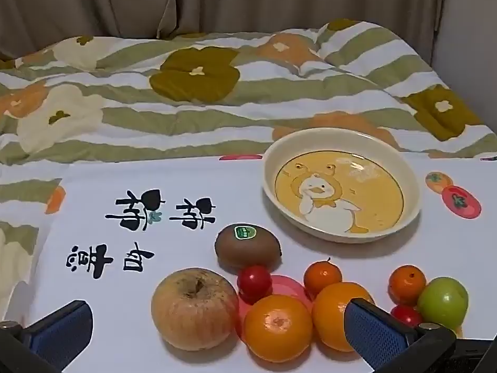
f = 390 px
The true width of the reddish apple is 7.0 cm.
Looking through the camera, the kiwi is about 37.4 cm away.
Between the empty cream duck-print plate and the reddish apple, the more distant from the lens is the empty cream duck-print plate.
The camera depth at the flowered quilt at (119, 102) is 98.6 cm.
